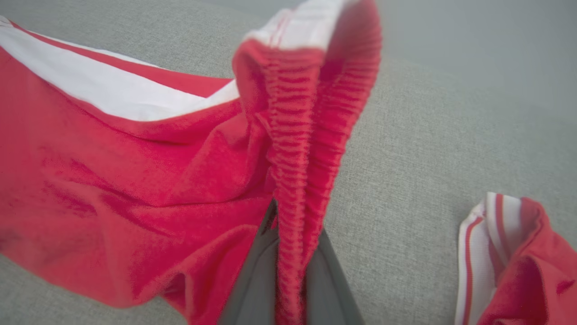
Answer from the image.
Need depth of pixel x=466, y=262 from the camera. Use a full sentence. In camera coordinates, pixel x=466, y=262 has a depth of 14.6 centimetres.
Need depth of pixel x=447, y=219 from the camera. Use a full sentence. In camera coordinates, pixel x=447, y=219 has a depth of 15.9 centimetres.
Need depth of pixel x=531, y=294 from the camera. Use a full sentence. In camera coordinates, pixel x=531, y=294 has a depth of 11.1 centimetres.
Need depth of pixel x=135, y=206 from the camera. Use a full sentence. In camera coordinates, pixel x=135, y=206 has a depth of 14.3 centimetres.
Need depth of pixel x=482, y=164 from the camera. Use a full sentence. In camera coordinates, pixel x=482, y=164 has a depth of 18.6 centimetres.
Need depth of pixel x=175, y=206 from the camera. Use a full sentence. In camera coordinates, pixel x=175, y=206 has a depth of 14.5 centimetres.
